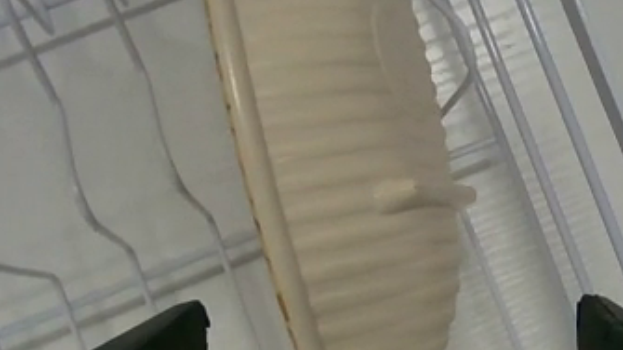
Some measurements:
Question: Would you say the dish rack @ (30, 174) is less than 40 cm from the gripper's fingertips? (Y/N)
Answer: Y.

